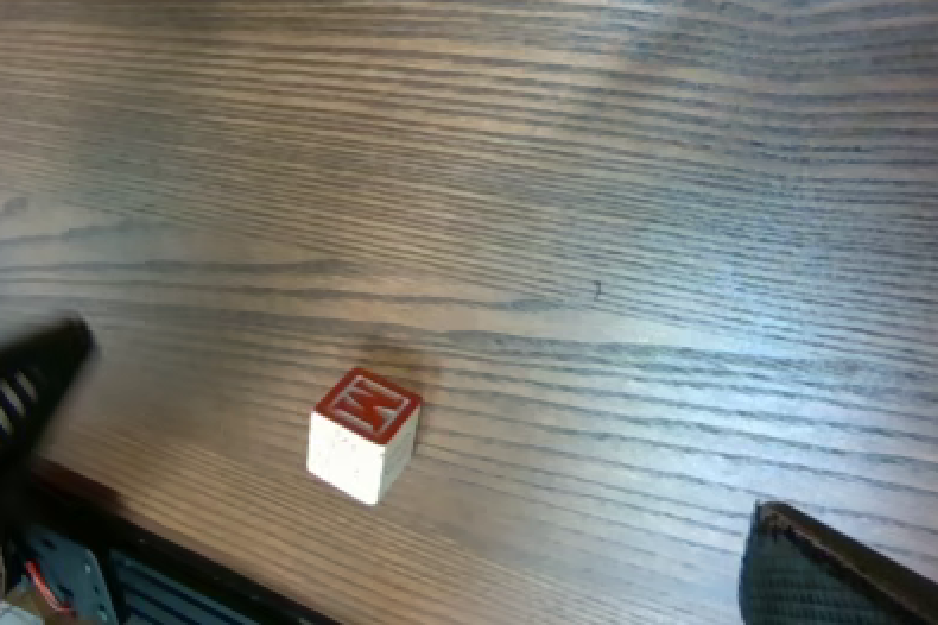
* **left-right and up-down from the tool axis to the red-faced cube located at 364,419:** 0.1 cm to the left / 9.1 cm down.
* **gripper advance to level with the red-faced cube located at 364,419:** 15.0 cm.
